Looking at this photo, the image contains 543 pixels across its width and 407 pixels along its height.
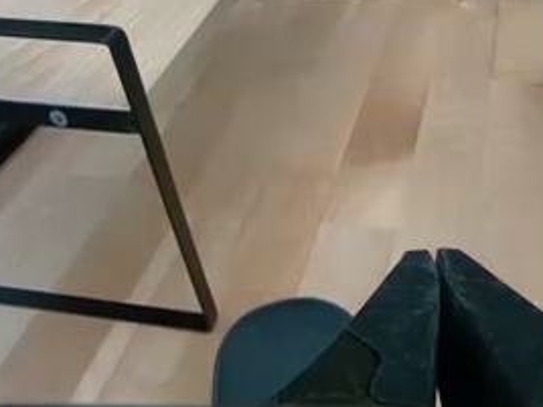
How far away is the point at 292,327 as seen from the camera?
0.320m

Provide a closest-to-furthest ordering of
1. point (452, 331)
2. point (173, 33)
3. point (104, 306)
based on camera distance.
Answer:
point (452, 331), point (173, 33), point (104, 306)

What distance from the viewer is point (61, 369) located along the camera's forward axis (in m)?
0.365

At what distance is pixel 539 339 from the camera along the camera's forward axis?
6.9 centimetres

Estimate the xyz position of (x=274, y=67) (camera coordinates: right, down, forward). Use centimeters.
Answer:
(0.4, -11.3, 54.8)

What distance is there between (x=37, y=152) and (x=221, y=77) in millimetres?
150

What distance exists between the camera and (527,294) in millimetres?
348

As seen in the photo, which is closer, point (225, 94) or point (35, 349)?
point (35, 349)

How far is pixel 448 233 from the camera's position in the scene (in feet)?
1.275

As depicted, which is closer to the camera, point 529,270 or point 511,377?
point 511,377

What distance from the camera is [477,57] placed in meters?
0.522

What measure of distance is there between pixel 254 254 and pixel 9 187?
0.628ft

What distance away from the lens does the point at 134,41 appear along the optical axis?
309mm

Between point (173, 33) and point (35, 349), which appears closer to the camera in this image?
point (173, 33)

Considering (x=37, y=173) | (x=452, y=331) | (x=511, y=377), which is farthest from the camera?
(x=37, y=173)

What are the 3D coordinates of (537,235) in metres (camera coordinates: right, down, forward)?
(0.160, 0.020, 0.376)

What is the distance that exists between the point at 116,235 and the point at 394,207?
17.5cm

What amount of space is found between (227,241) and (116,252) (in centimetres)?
6.8

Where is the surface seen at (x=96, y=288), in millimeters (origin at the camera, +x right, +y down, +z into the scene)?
(-98, 48, 401)

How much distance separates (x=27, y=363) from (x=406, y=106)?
11.81 inches

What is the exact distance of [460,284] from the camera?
8.6 centimetres

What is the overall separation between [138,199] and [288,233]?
0.109 metres

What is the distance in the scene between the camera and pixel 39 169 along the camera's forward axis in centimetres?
49.1
